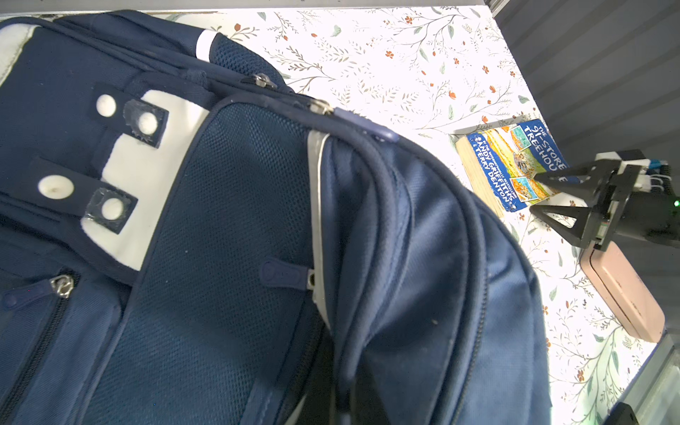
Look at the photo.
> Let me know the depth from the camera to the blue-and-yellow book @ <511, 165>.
14.8 in.
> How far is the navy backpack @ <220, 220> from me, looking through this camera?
5.0 in.
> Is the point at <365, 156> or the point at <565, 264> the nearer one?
The point at <365, 156>.
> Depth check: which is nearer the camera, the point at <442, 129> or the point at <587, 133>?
The point at <442, 129>.
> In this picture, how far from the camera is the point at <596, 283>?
16.2 in.
